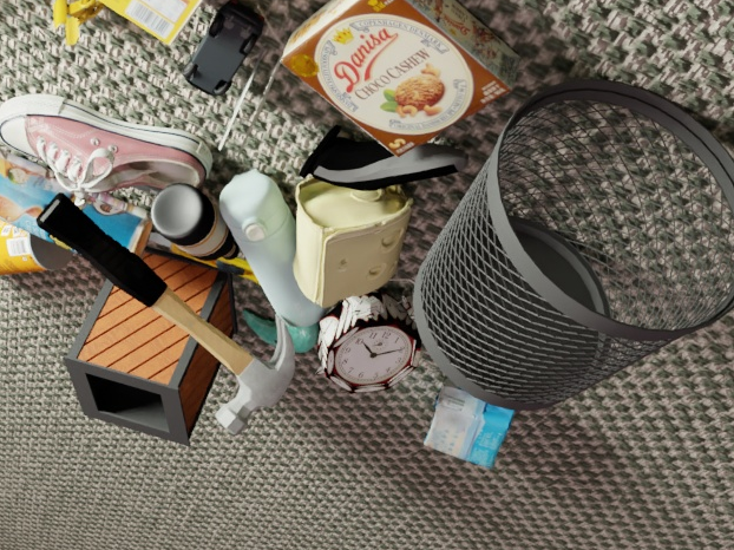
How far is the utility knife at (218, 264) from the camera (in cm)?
126.9
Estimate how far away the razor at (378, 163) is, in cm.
101.0
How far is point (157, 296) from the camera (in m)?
1.135
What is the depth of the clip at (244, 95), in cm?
100.1
